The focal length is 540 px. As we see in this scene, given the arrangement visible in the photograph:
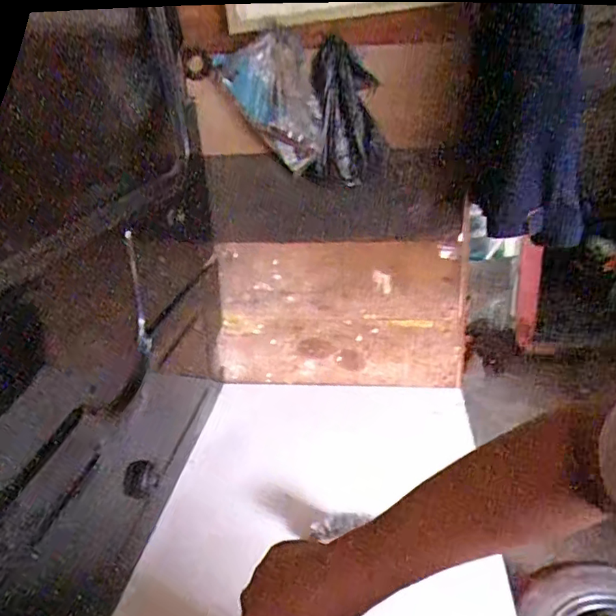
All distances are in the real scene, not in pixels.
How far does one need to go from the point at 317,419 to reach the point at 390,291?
0.367 meters

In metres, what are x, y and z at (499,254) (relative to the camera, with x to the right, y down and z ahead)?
(0.809, -0.226, 2.293)

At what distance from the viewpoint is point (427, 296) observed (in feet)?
3.708

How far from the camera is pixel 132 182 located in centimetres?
111.5

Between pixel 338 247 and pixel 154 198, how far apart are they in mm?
398

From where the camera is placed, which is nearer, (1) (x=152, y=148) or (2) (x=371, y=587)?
(2) (x=371, y=587)

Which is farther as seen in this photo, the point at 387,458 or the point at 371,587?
the point at 387,458

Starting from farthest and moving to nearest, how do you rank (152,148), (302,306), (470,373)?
(470,373)
(302,306)
(152,148)

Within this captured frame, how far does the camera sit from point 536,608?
1.076 m

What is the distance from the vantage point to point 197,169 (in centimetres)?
113.0

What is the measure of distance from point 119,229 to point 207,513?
624 mm

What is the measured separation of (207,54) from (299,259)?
42.2cm

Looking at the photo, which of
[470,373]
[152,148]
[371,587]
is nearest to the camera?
[371,587]

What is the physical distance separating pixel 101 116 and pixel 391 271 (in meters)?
0.640

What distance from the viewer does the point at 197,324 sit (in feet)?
4.068

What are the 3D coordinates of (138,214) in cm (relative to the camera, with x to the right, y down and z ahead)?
(-35.7, -19.8, 114.8)

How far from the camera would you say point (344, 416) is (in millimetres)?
1275

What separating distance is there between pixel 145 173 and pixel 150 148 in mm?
52

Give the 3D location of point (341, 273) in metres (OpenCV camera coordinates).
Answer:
(0.070, -0.072, 1.131)

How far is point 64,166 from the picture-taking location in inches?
42.19

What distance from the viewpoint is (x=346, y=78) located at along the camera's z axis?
971 millimetres

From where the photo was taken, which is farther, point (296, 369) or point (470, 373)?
point (470, 373)

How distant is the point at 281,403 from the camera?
128.7 centimetres
